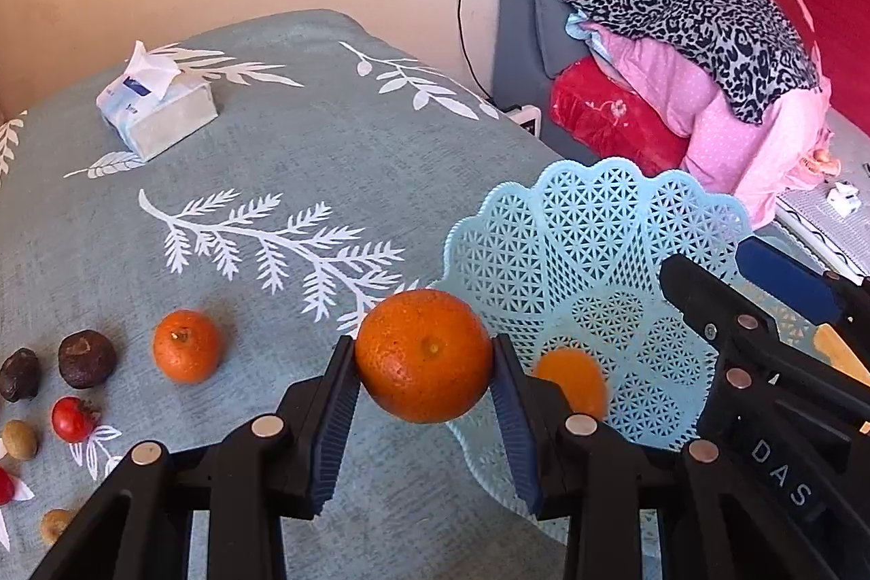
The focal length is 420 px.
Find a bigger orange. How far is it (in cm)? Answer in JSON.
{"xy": [422, 344], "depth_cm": 10.6}
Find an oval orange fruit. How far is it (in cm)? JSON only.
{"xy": [188, 347], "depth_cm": 18.3}
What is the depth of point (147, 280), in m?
0.240
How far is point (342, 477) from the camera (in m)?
0.171
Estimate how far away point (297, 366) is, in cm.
20.8
